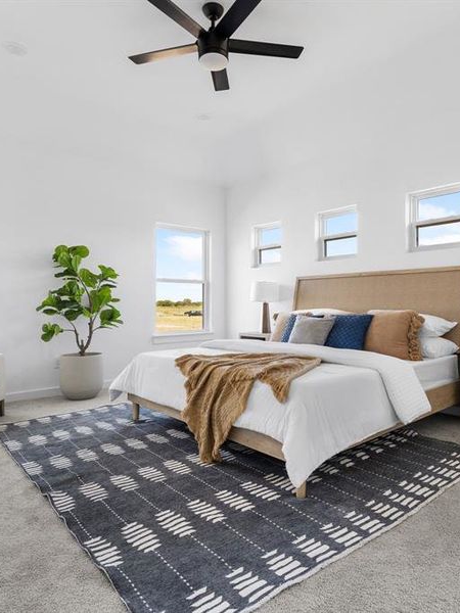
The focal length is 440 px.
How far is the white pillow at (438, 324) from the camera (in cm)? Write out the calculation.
Edge pixels: (421, 322), (457, 324)
True size ~ 31.0 cm
Size in the image = sqrt((457 - 421)**2 + (324 - 322)**2) = 36 px
Depth = focal length * true size / size in the image = 440 * 31.0 / 36 = 378.9 cm
